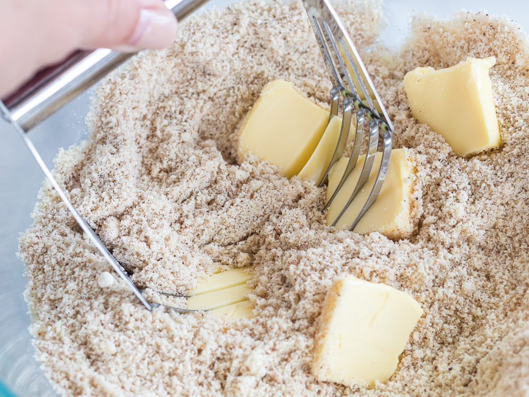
how wide would u say the yellow butter chunk at <361, 332> is
In centimeters, please. Use a full sentence. Answer: The yellow butter chunk at <361, 332> has a width of 2.6 cm.
